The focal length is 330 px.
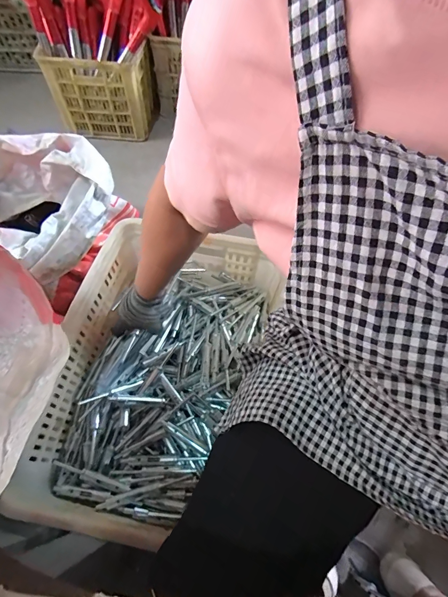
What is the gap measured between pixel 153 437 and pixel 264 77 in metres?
0.598

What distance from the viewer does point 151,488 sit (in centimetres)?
56.1

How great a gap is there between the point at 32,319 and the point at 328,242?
221 millimetres

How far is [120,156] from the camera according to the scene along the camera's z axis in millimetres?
1228

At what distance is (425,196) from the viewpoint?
16.3cm

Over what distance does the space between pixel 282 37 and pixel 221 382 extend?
0.576 metres

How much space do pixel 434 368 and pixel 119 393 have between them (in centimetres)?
53.1

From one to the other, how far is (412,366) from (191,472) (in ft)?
1.628

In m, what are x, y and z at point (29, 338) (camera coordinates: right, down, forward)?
(-0.144, 0.029, 0.246)

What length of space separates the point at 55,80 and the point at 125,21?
285mm

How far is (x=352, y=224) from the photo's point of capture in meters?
0.196

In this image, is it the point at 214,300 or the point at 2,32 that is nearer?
the point at 214,300

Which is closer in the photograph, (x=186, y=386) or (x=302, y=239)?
(x=302, y=239)

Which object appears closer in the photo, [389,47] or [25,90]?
[389,47]

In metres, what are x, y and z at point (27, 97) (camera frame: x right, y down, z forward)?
(-0.826, -0.844, 1.398)

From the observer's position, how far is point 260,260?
0.701 metres

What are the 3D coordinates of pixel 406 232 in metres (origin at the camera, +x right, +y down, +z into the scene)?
(0.100, -0.036, 0.183)

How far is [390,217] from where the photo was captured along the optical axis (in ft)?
0.608

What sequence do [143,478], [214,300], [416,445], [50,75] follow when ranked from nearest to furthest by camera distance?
[416,445] < [143,478] < [214,300] < [50,75]

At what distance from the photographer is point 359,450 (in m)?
0.345

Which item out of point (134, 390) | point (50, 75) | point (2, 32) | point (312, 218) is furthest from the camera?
point (2, 32)

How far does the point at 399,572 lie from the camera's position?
620 millimetres

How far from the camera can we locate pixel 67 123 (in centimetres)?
120.4
